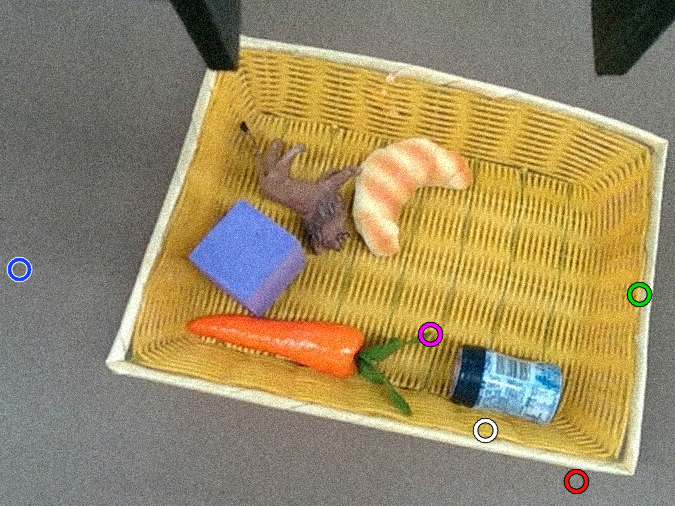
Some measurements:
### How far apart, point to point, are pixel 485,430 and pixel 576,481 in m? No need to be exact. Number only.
0.12

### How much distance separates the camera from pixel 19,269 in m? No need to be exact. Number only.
0.53

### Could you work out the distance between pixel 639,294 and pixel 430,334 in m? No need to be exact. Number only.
0.17

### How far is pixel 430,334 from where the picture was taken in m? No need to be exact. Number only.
0.50

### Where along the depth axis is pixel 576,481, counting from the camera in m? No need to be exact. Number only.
0.48

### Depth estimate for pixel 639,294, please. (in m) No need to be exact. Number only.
0.46

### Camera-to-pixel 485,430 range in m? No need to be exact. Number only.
0.43

